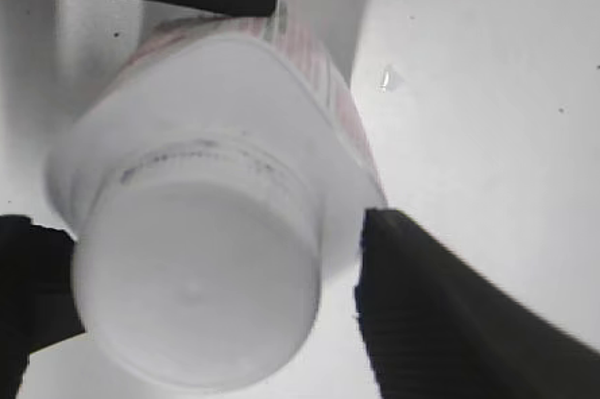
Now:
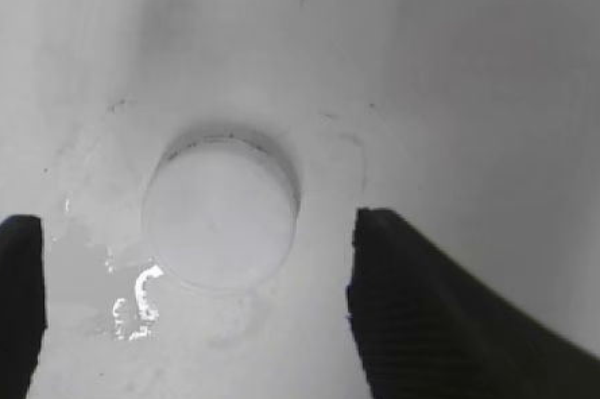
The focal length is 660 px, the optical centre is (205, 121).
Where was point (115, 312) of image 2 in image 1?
out of view
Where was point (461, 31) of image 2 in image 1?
out of view
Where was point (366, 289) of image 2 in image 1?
on the gripper
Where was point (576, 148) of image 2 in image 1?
out of view
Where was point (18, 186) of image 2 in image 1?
out of view
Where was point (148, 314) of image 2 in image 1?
out of view
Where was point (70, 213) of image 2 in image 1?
out of view
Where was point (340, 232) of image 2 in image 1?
out of view
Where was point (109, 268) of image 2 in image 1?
out of view
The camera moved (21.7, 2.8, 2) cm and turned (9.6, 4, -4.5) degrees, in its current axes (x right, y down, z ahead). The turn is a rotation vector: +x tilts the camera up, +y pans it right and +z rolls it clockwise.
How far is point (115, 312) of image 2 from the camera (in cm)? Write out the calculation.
Same point in image 1: out of view, so can't triangulate
Depth ≈ 18.3 cm
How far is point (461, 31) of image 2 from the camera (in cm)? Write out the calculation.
Same point in image 1: out of view, so can't triangulate
Depth ≈ 15.5 cm
